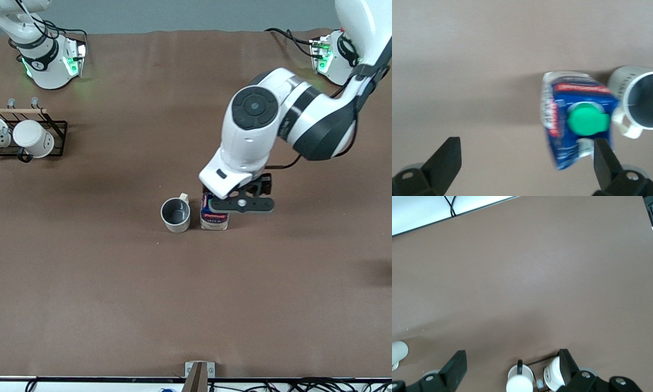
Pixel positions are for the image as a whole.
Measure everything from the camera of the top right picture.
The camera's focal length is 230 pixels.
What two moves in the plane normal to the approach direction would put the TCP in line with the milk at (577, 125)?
4.5 cm right, 0.1 cm up

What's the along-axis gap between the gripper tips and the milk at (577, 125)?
Approx. 5.2 cm

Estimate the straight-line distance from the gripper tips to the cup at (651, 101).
Approx. 29.1 cm

